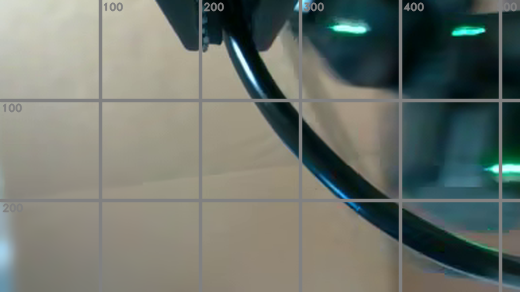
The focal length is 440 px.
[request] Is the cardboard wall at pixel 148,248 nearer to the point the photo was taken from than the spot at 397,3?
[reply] Nope.
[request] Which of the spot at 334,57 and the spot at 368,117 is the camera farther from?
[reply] spot at 368,117
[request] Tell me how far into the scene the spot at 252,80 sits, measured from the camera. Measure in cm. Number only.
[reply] 9.0
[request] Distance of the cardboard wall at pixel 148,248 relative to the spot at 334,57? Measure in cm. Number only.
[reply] 67.1
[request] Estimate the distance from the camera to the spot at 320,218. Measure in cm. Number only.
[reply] 93.5
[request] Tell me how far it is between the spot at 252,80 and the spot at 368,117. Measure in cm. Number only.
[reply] 91.9
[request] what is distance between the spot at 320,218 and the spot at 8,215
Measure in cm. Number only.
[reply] 62.1
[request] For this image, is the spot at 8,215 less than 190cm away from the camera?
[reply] Yep.
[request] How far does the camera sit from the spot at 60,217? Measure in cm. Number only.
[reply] 79.8
